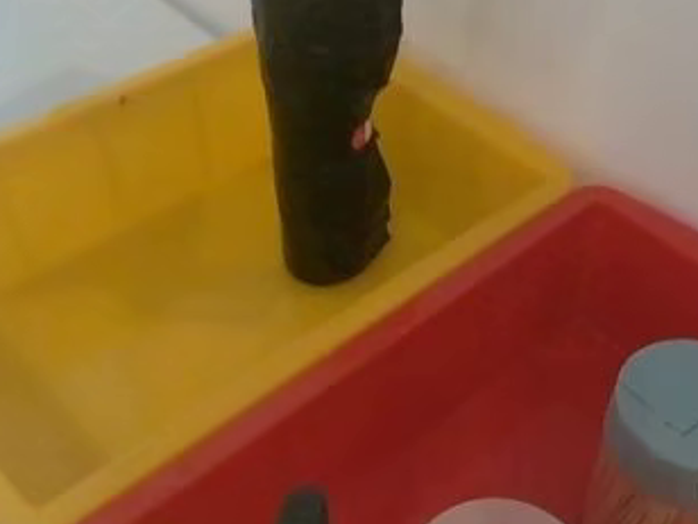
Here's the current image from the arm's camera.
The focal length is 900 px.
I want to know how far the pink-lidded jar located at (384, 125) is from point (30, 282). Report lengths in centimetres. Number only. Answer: Can't see any pink-lidded jar.
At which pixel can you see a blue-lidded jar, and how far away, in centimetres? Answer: (683, 461), 24.1 centimetres
